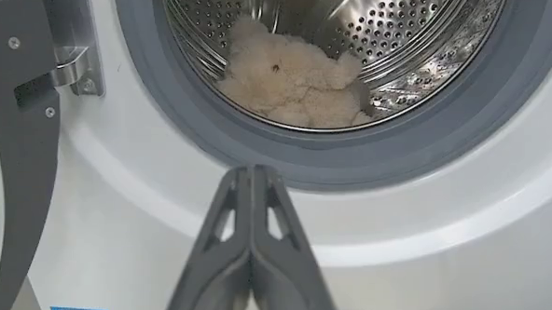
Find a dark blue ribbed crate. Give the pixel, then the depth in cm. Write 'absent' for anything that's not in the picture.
absent
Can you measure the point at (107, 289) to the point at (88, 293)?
roughly 2.5 cm
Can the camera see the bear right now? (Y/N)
Y
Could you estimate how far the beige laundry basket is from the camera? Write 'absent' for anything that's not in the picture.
absent
